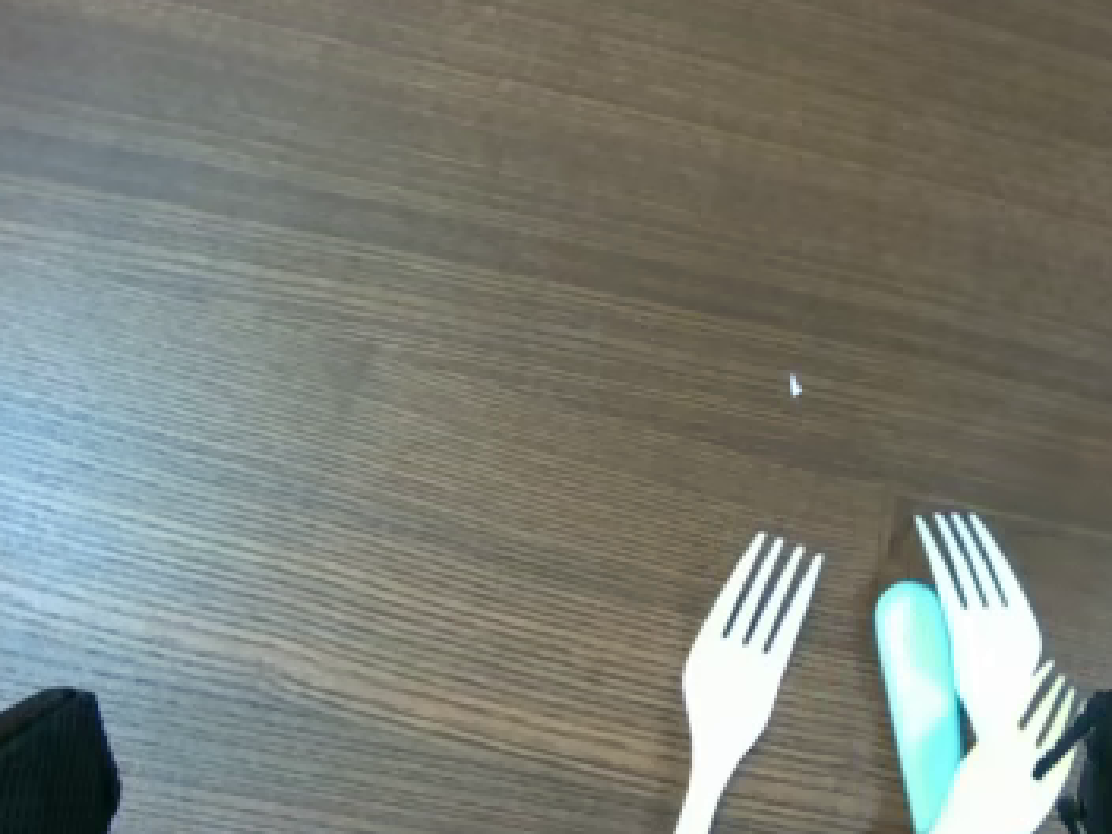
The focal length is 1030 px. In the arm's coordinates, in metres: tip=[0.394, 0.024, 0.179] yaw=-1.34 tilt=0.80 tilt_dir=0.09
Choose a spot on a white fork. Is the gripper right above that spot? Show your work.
White fork: at (734, 693)
Spot straight below the gripper: (496, 737)
Gap right in the picture: about 0.065 m
Gap up in the picture: about 0.011 m
Picture right, in the arm's axes = (cos(yaw), sin(yaw)) = (cos(-1.34), sin(-1.34)) = (0.229, -0.973)
Picture up, in the arm's axes = (-sin(yaw), cos(yaw)) = (0.973, 0.229)
Move = gap right * picture right + gap up * picture up = 0.065 * (0.229, -0.973) + 0.011 * (0.973, 0.229) = (0.026, -0.061) m
Target = tip + move = (0.394, 0.024) + (0.026, -0.061) = (0.420, -0.037) m
Distance to move = sqrt(0.026^2 + (-0.061)^2) = 0.066 m
Lined up (within 0.02 m)? 0.066 >= 0.02, so no
